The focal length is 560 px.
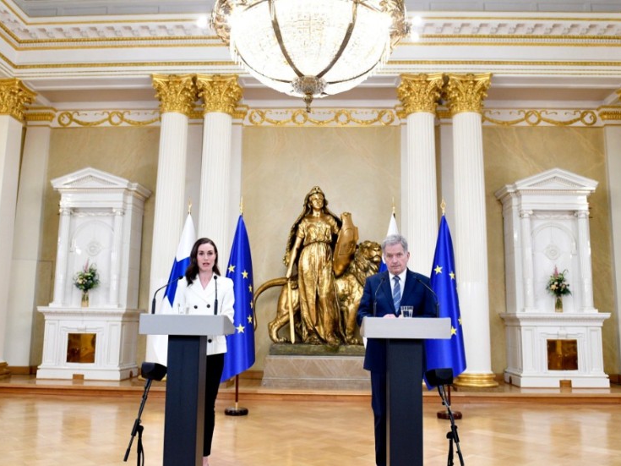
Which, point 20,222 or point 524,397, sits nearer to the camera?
point 524,397

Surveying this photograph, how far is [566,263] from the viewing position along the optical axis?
9.18 meters

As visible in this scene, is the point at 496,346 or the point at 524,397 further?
the point at 496,346

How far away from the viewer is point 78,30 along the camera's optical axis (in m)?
9.31

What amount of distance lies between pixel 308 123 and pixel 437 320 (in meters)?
8.00

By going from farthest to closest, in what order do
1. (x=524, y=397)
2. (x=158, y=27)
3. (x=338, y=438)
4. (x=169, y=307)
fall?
(x=158, y=27)
(x=524, y=397)
(x=338, y=438)
(x=169, y=307)

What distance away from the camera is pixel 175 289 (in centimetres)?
431

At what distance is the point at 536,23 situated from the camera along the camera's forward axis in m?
8.85

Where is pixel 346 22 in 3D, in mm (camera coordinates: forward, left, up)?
(5189, -337, 1954)

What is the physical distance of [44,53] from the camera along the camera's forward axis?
9467mm

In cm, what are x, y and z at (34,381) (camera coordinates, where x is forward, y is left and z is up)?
(867, 427, -228)

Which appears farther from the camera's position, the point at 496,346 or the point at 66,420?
the point at 496,346

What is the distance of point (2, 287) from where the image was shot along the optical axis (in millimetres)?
9057

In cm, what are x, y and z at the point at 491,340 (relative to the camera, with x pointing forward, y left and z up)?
(960, -311, -185)

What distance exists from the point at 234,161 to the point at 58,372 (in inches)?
179

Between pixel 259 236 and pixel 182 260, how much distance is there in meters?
3.82

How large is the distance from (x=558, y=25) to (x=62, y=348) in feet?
31.0

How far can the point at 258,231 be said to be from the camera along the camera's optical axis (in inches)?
395

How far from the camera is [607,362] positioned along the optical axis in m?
9.44

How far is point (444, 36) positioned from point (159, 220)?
5.49 metres

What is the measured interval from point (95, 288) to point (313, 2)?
252 inches

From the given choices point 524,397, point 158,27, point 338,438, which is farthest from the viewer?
point 158,27

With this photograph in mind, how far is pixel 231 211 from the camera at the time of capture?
10.0m
